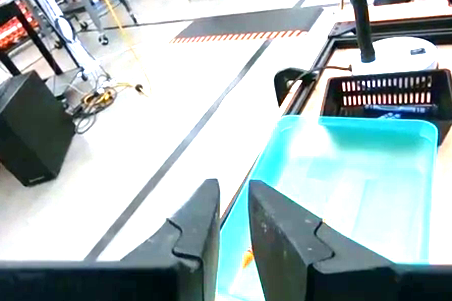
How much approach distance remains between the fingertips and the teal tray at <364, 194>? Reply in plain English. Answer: In the gripper's forward direction, the gap from the tips to the teal tray at <364, 194> measures 0.253 meters.
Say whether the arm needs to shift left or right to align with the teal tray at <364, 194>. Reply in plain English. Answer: Horizontally, the teal tray at <364, 194> is offset from the gripper to the right.
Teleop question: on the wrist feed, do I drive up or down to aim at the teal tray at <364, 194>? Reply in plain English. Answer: Per the wrist feed, pointing the jaws at the teal tray at <364, 194> needs a move down.
